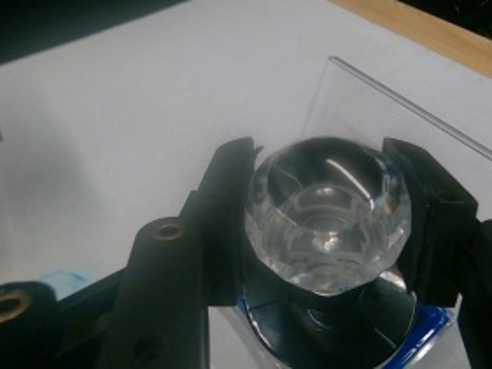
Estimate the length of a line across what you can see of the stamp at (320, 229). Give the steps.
Real size ≈ 3.4 cm
Edge pixels: (299, 285), (355, 144)
Apparent size = sqrt((355 - 299)^2 + (285 - 144)^2) = 152 px
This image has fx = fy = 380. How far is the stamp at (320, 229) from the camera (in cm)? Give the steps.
Depth = focal length * real size / apparent size = 380 * 3.4 / 152 = 8.5 cm
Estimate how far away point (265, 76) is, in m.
0.372
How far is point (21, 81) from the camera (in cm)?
37.5
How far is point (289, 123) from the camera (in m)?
0.323
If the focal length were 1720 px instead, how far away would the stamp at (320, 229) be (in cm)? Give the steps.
Depth = focal length * real size / apparent size = 1720 * 3.4 / 152 = 38.5 cm
